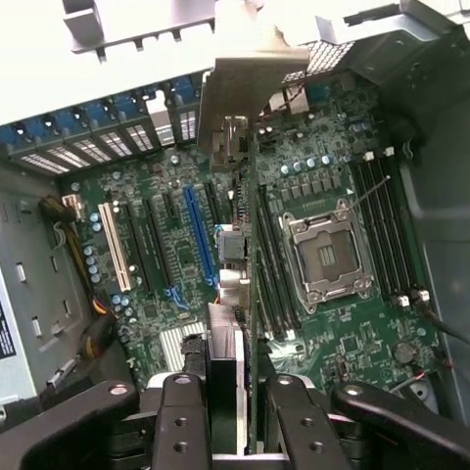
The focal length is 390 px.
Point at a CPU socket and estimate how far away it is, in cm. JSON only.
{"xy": [325, 247], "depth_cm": 38.0}
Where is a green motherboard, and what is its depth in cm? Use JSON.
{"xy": [323, 165], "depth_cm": 37.8}
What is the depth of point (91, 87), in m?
0.227
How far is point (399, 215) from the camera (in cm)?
38.0
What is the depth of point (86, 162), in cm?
35.0
